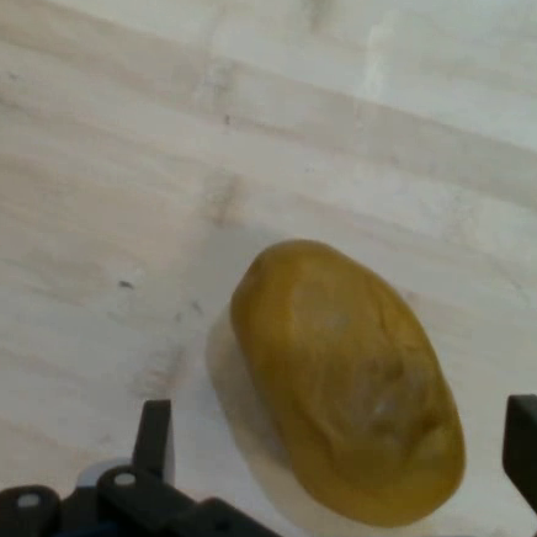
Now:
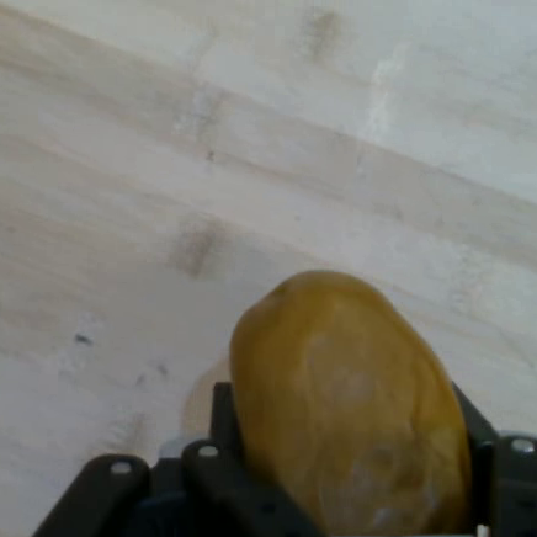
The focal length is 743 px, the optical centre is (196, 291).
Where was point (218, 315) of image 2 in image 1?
[242, 258]
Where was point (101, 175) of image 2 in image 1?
[132, 142]
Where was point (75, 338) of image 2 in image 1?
[119, 284]
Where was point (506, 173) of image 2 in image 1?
[489, 120]
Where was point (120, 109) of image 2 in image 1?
[144, 83]
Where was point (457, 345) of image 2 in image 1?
[452, 272]
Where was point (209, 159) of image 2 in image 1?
[226, 123]
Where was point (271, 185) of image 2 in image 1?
[282, 143]
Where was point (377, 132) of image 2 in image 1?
[373, 91]
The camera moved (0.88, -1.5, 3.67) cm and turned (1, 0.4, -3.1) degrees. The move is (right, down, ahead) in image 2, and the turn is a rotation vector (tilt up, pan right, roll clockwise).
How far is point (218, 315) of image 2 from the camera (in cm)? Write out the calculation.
Match in image 1: (242, 258)
Lens distortion: small
Without the rotation = (242, 258) rotated by (-1, -0.4, 3.1) degrees = (238, 273)
Parallax in y = 273 − 315 = -42 px
Pixels from centre = 273 − 291 = -18 px
Depth = (focal length × move down − pixels from centre × move ahead) / parallax = (743 × (-1.5) − (-18) × 3.67) / (-42) = (-1114.5 − (-66.06)) / (-42) = -1048.44 / (-42) = 25.0 cm
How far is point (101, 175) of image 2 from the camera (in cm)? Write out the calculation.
Match in image 1: (132, 142)
Lens distortion: small
Without the rotation = (132, 142) rotated by (-1, -0.4, 3.1) degrees = (135, 152)
Parallax in x = 135 − 101 = 34 px
Pixels from centre = 135 − 196 = -61 px
Depth = (focal length × move right − pixels from centre × move ahead) / parallax = (743 × 0.88 − (-61) × 3.67) / 34 = (653.84 − (-223.87)) / 34 = 877.71 / 34 = 25.8 cm
